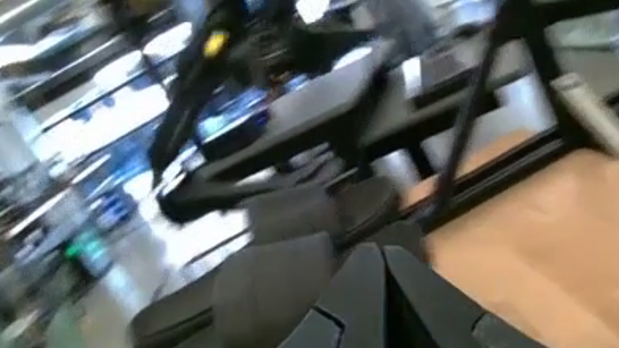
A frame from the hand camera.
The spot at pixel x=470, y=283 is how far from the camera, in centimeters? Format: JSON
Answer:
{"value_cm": 57.2}
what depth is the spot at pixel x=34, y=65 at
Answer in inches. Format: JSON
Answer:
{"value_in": 190.8}
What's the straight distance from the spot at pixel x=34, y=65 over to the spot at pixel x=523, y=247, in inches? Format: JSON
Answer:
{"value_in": 205.2}
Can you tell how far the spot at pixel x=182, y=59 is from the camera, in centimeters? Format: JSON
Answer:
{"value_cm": 65.4}
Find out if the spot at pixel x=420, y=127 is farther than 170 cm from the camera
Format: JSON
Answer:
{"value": false}
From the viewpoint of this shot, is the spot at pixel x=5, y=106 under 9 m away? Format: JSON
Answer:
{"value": true}
